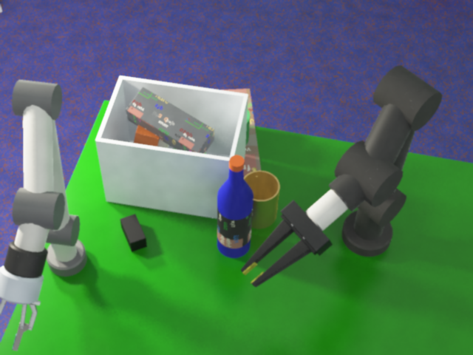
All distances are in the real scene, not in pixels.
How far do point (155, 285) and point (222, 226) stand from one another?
0.201m

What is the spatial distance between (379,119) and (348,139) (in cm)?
176.6

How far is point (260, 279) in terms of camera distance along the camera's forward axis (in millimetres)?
1478

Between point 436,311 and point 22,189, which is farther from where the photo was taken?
point 436,311

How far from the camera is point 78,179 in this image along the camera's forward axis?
6.343 feet

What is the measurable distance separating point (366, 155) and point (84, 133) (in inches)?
77.11

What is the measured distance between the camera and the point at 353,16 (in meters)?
3.708

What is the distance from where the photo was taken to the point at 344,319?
171.5cm

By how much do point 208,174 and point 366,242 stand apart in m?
0.390

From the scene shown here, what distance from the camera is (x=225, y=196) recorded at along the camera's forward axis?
1654 mm

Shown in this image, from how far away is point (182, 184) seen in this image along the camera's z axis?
1787 mm

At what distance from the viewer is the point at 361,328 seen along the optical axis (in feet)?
5.588

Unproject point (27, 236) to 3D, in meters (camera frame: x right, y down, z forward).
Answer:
(-0.357, 0.101, 1.366)

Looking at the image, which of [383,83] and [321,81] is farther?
[321,81]

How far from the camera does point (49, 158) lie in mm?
1400

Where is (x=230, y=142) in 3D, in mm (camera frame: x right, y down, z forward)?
(-15, -85, 1944)
